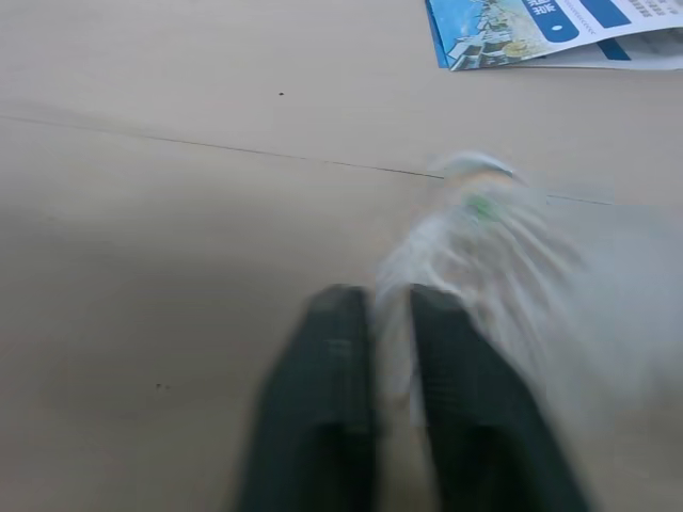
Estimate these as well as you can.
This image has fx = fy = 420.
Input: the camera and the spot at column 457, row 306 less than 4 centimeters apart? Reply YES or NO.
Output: NO
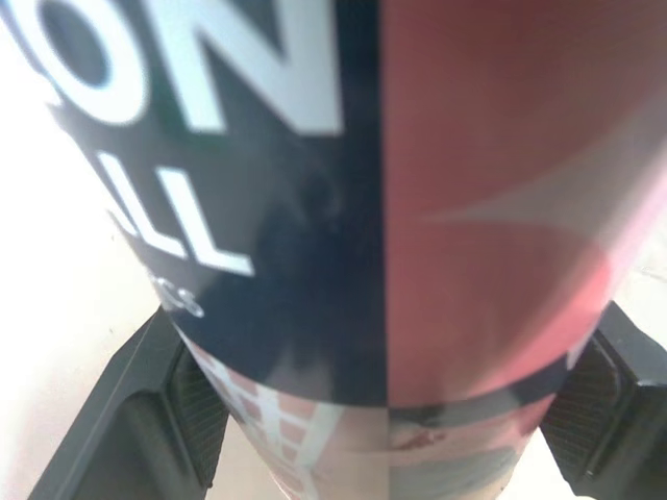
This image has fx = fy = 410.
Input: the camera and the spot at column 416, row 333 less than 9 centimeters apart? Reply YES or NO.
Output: YES
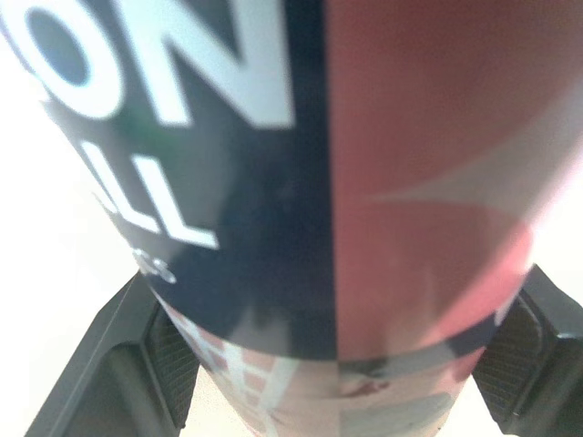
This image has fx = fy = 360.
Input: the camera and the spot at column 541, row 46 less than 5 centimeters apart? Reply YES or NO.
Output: YES
